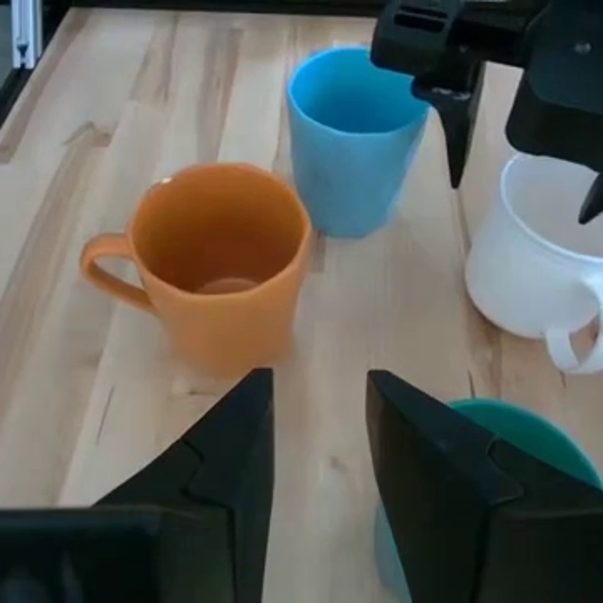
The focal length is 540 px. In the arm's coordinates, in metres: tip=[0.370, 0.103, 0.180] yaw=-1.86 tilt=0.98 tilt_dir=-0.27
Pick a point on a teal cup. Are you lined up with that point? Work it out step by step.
Teal cup: at (521, 427)
Going straight down, the gripper lands at: (314, 567)
Error right in the image ~ 0.077 m
Error up in the image ~ 0.032 m
Image right, in the arm's axes = (cos(yaw), sin(yaw)) = (cos(-1.86), sin(-1.86)) = (-0.285, -0.958)
Image up, in the arm's axes = (-sin(yaw), cos(yaw)) = (0.958, -0.285)
Move = error right * image right + error up * image up = 0.077 * (-0.285, -0.958) + 0.032 * (0.958, -0.285) = (0.009, -0.083) m
Target = tip + move = (0.370, 0.103) + (0.009, -0.083) = (0.379, 0.020) m
Distance to move = sqrt(0.009**2 + (-0.083)**2) = 0.083 m
Lined up (within 0.02 m)? 0.083 >= 0.02, so no
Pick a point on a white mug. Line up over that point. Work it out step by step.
White mug: at (550, 265)
Going straight down, the gripper lands at: (314, 567)
Error right in the image ~ 0.113 m
Error up in the image ~ 0.117 m
Image right, in the arm's axes = (cos(yaw), sin(yaw)) = (cos(-1.86), sin(-1.86)) = (-0.285, -0.958)
Image up, in the arm's axes = (-sin(yaw), cos(yaw)) = (0.958, -0.285)
Move = error right * image right + error up * image up = 0.113 * (-0.285, -0.958) + 0.117 * (0.958, -0.285) = (0.080, -0.142) m
Target = tip + move = (0.370, 0.103) + (0.080, -0.142) = (0.450, -0.039) m
Distance to move = sqrt(0.080**2 + (-0.142)**2) = 0.163 m
Already lined up (within 0.02 m)? 0.163 >= 0.02, so no
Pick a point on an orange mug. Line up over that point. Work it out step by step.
Orange mug: at (215, 242)
Going straight down, the gripper lands at: (314, 567)
Error right in the image ~ -0.054 m
Error up in the image ~ 0.159 m
Image right, in the arm's axes = (cos(yaw), sin(yaw)) = (cos(-1.86), sin(-1.86)) = (-0.285, -0.958)
Image up, in the arm's axes = (-sin(yaw), cos(yaw)) = (0.958, -0.285)
Move = error right * image right + error up * image up = -0.054 * (-0.285, -0.958) + 0.159 * (0.958, -0.285) = (0.168, 0.006) m
Target = tip + move = (0.370, 0.103) + (0.168, 0.006) = (0.538, 0.109) m
Distance to move = sqrt(0.168**2 + 0.006**2) = 0.168 m
Already lined up (within 0.02 m)? 0.168 >= 0.02, so no
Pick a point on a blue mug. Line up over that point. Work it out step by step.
Blue mug: at (357, 116)
Going straight down, the gripper lands at: (314, 567)
Error right in the image ~ 0.035 m
Error up in the image ~ 0.267 m
Image right, in the arm's axes = (cos(yaw), sin(yaw)) = (cos(-1.86), sin(-1.86)) = (-0.285, -0.958)
Image up, in the arm's axes = (-sin(yaw), cos(yaw)) = (0.958, -0.285)
Move = error right * image right + error up * image up = 0.035 * (-0.285, -0.958) + 0.267 * (0.958, -0.285) = (0.246, -0.110) m
Target = tip + move = (0.370, 0.103) + (0.246, -0.110) = (0.616, -0.007) m
Distance to move = sqrt(0.246**2 + (-0.110)**2) = 0.269 m
Already lined up (within 0.02 m)? 0.269 >= 0.02, so no
